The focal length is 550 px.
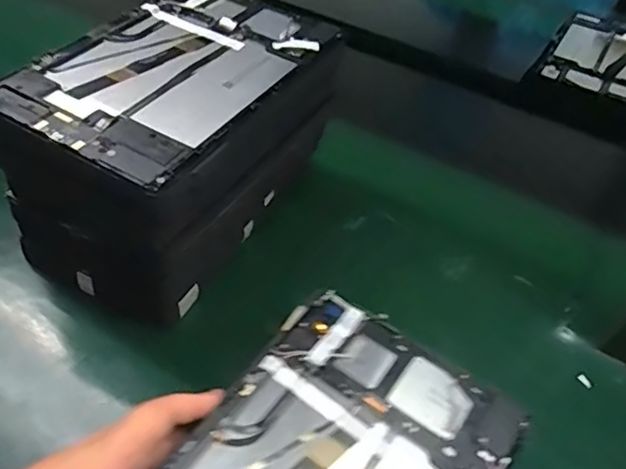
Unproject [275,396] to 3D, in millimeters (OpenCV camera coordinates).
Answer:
(-23, 96, 323)

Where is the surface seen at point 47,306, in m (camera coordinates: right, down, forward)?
(-0.204, 0.056, 0.407)

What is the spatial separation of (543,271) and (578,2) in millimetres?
942

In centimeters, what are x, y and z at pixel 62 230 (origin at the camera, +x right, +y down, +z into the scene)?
(-18.1, -0.3, 38.6)

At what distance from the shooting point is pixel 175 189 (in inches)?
12.07

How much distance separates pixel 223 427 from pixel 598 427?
0.868ft

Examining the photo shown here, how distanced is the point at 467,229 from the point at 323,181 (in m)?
0.139

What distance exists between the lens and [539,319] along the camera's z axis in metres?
0.452

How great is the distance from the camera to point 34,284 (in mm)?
422

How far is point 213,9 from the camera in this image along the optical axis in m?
0.444

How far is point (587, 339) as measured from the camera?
443 millimetres

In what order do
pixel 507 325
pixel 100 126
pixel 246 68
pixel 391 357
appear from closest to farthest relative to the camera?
pixel 100 126
pixel 391 357
pixel 246 68
pixel 507 325

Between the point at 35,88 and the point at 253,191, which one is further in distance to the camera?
the point at 253,191

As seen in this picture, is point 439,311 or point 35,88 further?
point 439,311

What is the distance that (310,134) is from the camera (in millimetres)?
484

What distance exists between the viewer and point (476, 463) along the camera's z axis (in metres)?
0.311

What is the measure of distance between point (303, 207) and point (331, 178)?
46 millimetres

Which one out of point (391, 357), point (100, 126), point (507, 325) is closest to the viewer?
point (100, 126)

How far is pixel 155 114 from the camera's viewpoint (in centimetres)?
34.4

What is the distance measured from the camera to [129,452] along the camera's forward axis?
0.866 feet

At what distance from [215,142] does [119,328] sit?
0.168 m

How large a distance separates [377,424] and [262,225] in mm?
214

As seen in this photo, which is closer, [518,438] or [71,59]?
[518,438]
